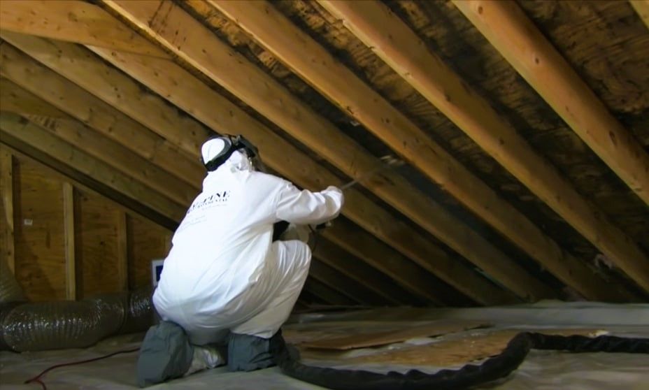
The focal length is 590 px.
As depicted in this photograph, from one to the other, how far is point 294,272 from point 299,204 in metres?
0.27

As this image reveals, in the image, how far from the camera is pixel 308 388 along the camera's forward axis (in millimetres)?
1960

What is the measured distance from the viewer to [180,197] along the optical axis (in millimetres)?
3977

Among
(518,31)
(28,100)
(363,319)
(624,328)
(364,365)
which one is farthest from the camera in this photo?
(363,319)

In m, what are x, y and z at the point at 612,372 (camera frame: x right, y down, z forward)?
(0.92, 0.57, 1.88)

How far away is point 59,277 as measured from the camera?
432cm

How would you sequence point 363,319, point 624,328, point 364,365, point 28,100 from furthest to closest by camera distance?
point 363,319 → point 28,100 → point 624,328 → point 364,365

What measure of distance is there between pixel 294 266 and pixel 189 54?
3.37 ft

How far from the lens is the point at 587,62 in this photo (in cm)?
210

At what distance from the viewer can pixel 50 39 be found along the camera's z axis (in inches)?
111

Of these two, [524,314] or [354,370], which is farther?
[524,314]

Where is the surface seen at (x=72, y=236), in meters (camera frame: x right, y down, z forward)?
(-1.86, 0.31, 4.35)

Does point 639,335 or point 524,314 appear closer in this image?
point 639,335

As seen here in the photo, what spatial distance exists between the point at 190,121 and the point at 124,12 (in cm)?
100

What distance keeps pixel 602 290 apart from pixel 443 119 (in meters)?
1.68

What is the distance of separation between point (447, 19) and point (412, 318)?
222 centimetres

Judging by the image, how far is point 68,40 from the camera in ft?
8.31

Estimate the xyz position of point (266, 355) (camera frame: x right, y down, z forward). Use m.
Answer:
(-0.22, 0.62, 2.30)

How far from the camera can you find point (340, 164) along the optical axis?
294 cm

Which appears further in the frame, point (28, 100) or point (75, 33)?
point (28, 100)

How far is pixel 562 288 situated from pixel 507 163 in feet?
5.28

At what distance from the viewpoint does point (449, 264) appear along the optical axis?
3775 millimetres

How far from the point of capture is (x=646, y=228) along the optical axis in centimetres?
289
